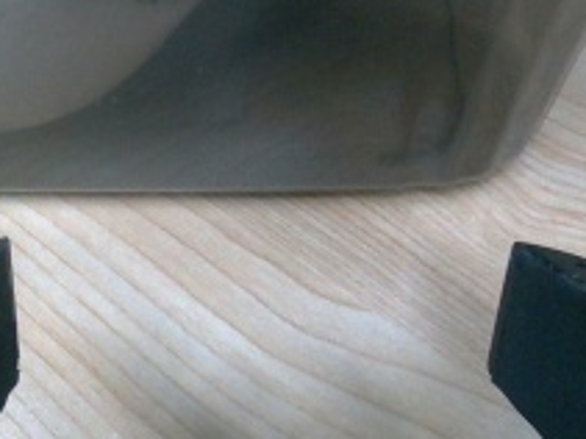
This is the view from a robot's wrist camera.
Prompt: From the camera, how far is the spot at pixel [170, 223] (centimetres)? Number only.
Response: 16.1

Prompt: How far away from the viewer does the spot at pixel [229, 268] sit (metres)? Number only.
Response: 0.152

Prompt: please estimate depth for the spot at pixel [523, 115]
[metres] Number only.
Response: 0.138

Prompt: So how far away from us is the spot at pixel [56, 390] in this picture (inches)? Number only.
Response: 5.3

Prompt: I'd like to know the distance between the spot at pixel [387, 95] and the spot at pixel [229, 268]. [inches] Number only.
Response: 2.2

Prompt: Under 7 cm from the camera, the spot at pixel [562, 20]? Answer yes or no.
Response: No.

